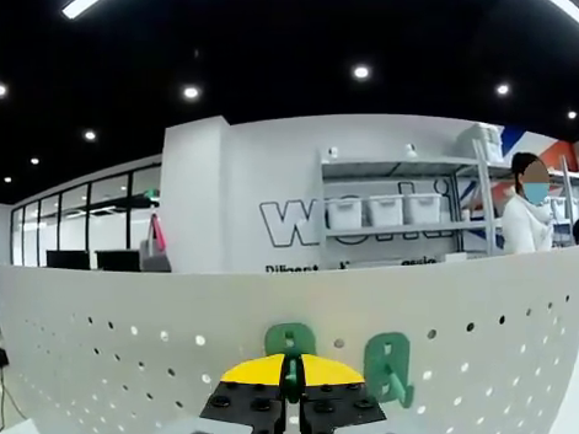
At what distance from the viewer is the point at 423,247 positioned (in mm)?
2340

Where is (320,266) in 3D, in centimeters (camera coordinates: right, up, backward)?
(30.1, -48.1, -250.4)

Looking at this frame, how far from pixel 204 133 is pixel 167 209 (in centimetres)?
88.4

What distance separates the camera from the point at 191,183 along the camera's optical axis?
248.7 cm

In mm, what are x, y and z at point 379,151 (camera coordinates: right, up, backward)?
(946, 702, -2588)

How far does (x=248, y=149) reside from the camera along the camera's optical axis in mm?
2751

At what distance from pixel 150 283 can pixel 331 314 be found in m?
0.107

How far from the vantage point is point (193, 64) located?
2.250m

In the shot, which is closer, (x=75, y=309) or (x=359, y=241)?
(x=75, y=309)

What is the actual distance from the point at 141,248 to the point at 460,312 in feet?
8.881

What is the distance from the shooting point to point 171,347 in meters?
0.132

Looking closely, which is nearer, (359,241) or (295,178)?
(359,241)

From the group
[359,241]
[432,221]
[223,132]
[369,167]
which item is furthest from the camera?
[223,132]

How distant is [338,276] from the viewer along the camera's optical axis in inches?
4.87

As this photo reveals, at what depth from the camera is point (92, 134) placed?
2425 millimetres

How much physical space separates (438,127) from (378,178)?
3.524ft

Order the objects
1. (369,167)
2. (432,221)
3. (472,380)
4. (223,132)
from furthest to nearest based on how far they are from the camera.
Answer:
1. (223,132)
2. (369,167)
3. (432,221)
4. (472,380)

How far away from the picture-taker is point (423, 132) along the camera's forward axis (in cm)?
256.7

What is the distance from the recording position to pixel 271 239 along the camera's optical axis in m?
2.594

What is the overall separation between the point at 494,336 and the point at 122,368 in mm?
250

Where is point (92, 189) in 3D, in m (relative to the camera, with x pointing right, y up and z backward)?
(-3.374, 0.532, -3.519)

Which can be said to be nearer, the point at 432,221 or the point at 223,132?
the point at 432,221

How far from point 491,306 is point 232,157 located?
2837mm
